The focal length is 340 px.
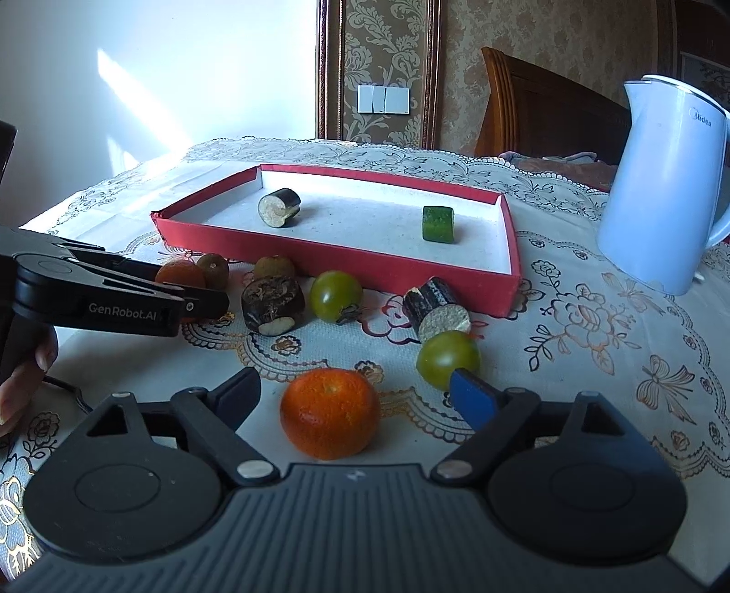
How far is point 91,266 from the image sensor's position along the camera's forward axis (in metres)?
0.134

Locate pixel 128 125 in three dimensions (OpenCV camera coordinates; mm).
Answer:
(-668, -483, 760)

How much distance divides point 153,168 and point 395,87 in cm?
74.2

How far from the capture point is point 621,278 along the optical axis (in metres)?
0.271

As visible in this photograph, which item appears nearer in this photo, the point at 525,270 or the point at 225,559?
the point at 225,559

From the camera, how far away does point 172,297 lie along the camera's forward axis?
15.2 cm

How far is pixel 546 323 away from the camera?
0.716 feet

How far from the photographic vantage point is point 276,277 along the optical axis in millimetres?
224

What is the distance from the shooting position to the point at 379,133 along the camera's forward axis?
999 mm

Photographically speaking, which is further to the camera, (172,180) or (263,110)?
(263,110)

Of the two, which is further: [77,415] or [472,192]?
[472,192]

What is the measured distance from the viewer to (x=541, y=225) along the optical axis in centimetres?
36.6

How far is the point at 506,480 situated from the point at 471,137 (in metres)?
1.351

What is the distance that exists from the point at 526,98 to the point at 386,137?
24.08 inches

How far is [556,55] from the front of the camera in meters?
1.087

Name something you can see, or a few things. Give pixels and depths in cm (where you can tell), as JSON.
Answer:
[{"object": "green tomato", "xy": [447, 358], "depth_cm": 16.0}, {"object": "light blue kettle", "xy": [662, 187]}, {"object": "red tray", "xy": [347, 267]}]

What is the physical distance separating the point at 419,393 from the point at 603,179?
144.0cm

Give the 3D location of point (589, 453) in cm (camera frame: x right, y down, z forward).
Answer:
(4.9, 3.4, 5.2)
